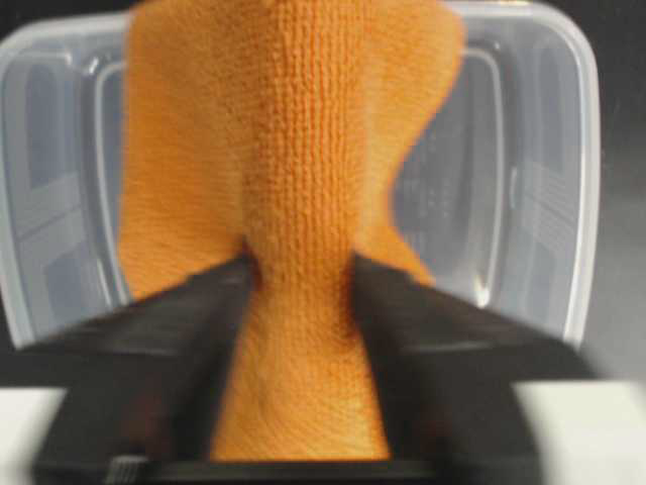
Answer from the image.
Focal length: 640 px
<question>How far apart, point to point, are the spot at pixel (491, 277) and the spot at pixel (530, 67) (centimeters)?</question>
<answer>I get 9.7 cm.</answer>
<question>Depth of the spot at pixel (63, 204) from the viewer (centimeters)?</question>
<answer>It's 27.4 cm away.</answer>
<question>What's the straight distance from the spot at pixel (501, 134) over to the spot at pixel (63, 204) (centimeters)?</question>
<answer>Estimated: 19.4 cm.</answer>
